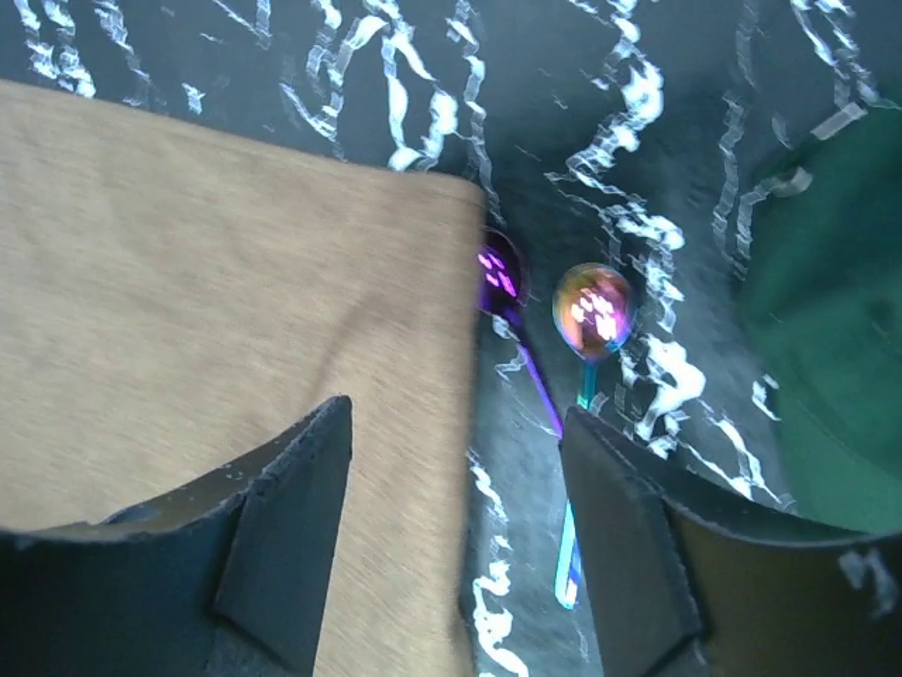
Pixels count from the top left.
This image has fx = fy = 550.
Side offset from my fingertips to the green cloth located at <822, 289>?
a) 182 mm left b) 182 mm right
b)
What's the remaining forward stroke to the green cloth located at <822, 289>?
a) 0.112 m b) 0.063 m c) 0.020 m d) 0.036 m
a)
